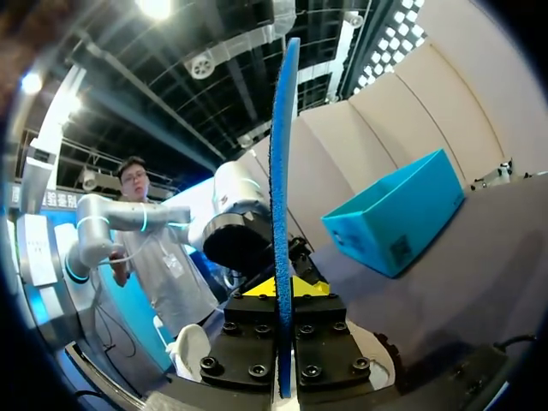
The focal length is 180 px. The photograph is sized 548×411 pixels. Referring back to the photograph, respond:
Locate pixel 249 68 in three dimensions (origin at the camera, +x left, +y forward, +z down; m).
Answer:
(0.926, 3.460, -3.587)

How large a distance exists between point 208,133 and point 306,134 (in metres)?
4.393

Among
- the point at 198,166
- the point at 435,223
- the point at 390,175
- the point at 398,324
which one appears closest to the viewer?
the point at 398,324

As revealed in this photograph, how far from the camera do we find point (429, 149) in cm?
157.6

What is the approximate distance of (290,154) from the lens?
72.78 inches

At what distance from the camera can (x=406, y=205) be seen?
278mm

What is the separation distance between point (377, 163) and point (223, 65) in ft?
12.949

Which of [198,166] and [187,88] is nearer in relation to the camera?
[187,88]

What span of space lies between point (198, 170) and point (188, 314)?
248.26 inches

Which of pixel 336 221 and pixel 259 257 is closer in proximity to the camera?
pixel 259 257

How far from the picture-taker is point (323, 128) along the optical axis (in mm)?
1766

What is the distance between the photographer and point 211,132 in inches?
195.75

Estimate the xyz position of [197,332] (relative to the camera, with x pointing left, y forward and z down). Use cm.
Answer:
(7.7, 11.7, 10.6)

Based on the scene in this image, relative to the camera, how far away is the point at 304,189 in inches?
72.50

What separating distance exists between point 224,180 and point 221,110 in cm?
520.3

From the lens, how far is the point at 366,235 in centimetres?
30.2

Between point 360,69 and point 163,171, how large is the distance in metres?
7.287

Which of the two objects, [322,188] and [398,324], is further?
[322,188]

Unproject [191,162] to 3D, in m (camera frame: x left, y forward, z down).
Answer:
(3.264, 5.451, -1.668)

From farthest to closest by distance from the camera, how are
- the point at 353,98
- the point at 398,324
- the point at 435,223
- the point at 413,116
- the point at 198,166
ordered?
the point at 198,166, the point at 353,98, the point at 413,116, the point at 435,223, the point at 398,324

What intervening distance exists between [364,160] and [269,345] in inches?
80.01

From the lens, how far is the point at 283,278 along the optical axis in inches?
3.10

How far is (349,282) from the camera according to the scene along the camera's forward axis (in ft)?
1.215
